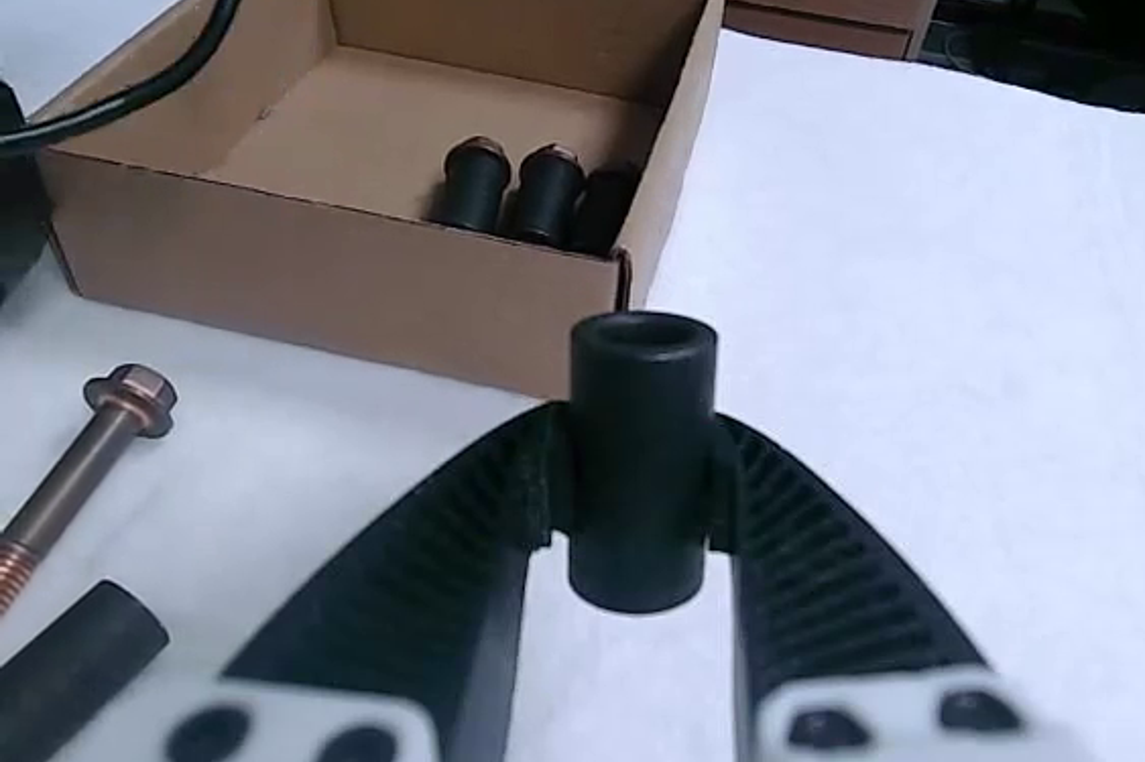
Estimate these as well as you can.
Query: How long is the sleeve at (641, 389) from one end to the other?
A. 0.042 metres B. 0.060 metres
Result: A
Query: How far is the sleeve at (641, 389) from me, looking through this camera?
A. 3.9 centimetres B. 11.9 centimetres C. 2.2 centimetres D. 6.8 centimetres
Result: B
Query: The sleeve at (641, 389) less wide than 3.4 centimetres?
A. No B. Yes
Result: B
